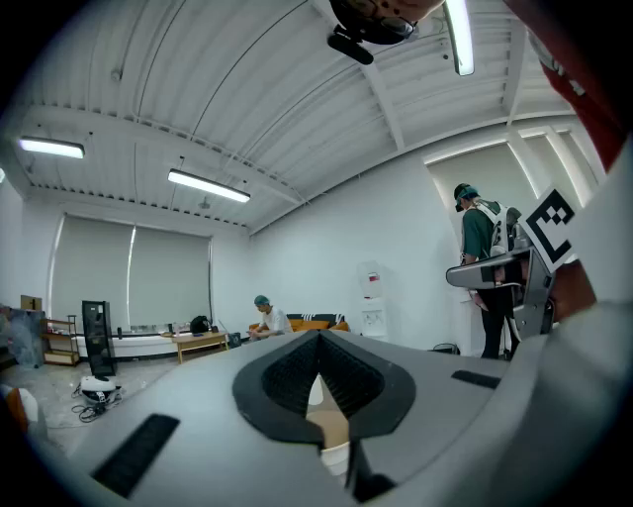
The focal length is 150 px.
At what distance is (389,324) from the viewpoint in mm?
1742

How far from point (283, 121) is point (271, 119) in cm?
13.3

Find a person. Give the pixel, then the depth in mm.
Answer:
(264, 318), 2059 mm

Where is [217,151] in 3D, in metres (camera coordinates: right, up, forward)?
(-1.264, 1.299, 1.435)

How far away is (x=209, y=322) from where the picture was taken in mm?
2528

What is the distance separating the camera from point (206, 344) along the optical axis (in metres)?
1.824

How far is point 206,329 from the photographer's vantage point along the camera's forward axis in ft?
7.814

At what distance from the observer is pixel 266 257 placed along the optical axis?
327.0 centimetres

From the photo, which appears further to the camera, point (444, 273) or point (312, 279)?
point (312, 279)

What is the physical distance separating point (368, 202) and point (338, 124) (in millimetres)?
1109

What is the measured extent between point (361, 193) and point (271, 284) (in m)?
2.487

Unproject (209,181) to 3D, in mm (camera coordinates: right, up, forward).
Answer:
(-1355, 910, 1508)

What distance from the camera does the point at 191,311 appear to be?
7.810 feet

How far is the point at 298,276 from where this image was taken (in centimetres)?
269.8

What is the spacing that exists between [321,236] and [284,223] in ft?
3.330

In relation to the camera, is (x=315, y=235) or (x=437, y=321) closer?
(x=437, y=321)

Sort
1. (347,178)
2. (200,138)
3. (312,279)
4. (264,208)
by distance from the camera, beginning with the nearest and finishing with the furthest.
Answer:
(200,138), (347,178), (312,279), (264,208)

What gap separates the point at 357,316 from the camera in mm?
2000
